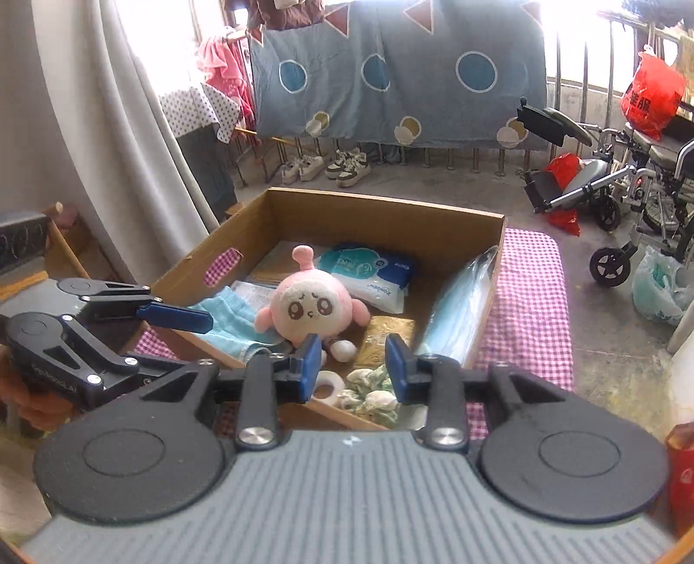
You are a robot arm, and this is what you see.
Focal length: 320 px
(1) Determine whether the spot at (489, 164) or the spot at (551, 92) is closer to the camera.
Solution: The spot at (551, 92) sits closer.
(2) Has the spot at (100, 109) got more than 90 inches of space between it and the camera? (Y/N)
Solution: N
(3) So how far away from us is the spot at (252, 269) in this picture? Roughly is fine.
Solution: Roughly 22 inches from the viewpoint.
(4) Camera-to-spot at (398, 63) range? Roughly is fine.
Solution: Depth: 59 inches.
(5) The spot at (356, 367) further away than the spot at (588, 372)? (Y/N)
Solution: N
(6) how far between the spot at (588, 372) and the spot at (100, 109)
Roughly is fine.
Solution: 81 inches
